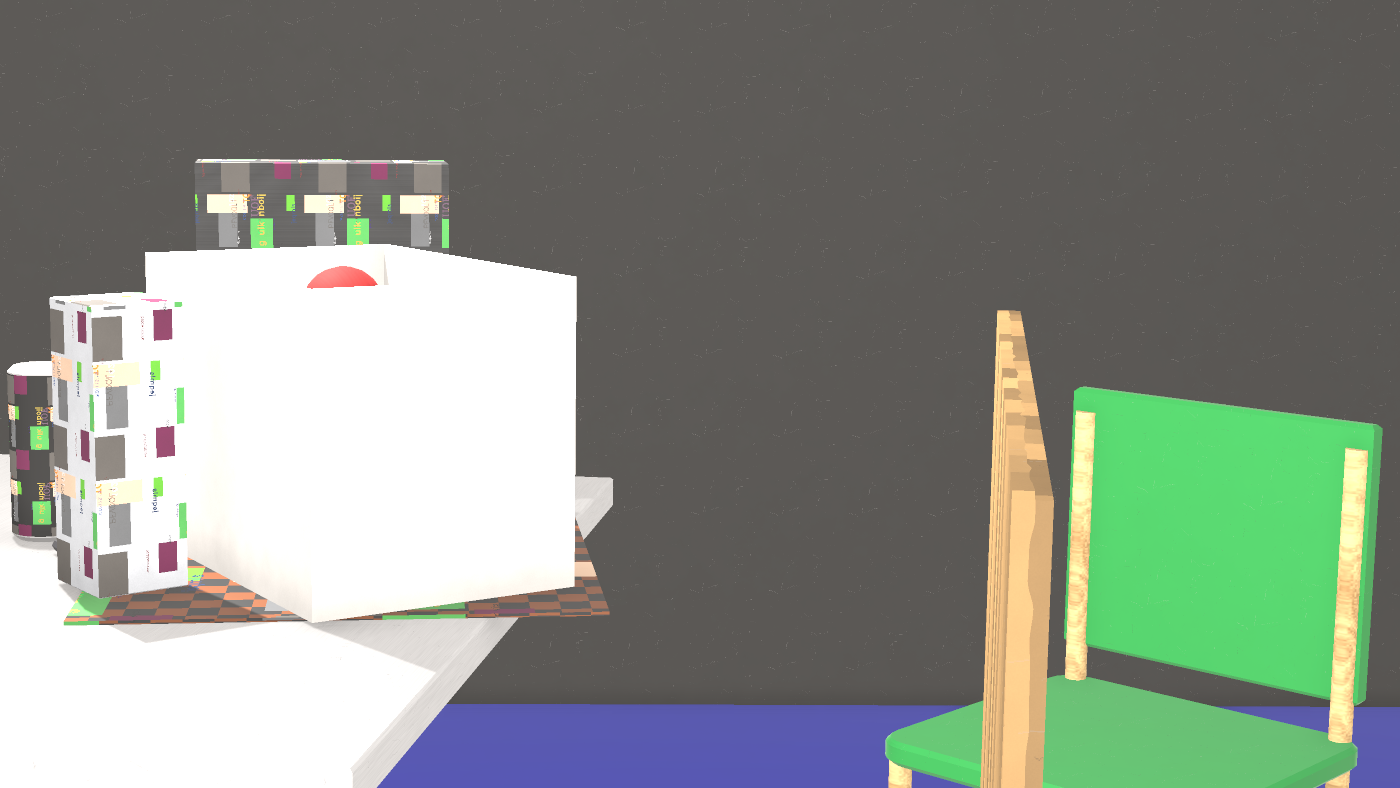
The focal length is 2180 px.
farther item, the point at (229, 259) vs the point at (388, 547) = the point at (229, 259)
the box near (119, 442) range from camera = 148 centimetres
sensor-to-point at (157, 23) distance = 411 centimetres
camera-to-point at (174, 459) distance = 151 centimetres
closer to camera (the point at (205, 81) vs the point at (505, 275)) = the point at (505, 275)
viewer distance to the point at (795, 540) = 430 centimetres
